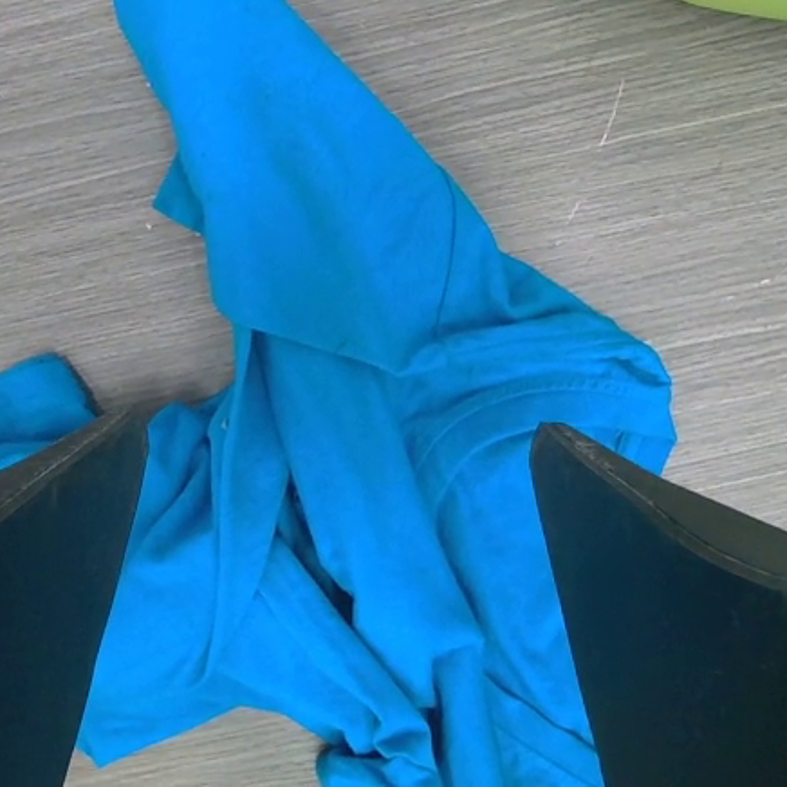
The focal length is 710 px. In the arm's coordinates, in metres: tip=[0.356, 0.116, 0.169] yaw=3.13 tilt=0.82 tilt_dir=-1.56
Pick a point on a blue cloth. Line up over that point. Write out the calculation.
Blue cloth: at (338, 562)
Where the gripper would land: (347, 384)
Error right in the image ≈ -0.003 m
Error up in the image ≈ -0.068 m
Image right, in the arm's axes = (cos(yaw), sin(yaw)) = (cos(3.13), sin(3.13)) = (-1.000, 0.012)
Image up, in the arm's axes = (-sin(yaw), cos(yaw)) = (-0.012, -1.000)
Move = error right × image right + error up × image up = -0.003 × (-1.000, 0.012) + (-0.068) × (-0.012, -1.000) = (0.004, 0.068) m
New position = tip + move = (0.356, 0.116) + (0.004, 0.068) = (0.360, 0.184) m
Distance to move = √(0.004² + 0.068²) = 0.068 m
Lined up already (within 0.02 m)? 0.068 ≥ 0.02, so no
